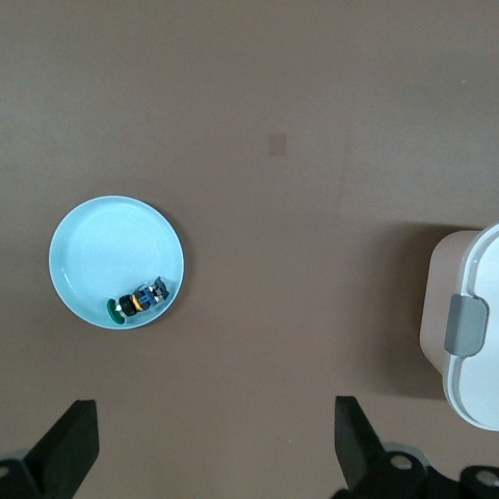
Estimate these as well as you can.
How much does the wrist need to advance for the fingertips to be even with the light blue plate located at (112, 244) (inches)? Roughly is fine. Just the number.
=> 16
How far is the light blue plate located at (112, 244) laterally from where the fingertips are (inches)? Roughly is fine.
=> 7 left
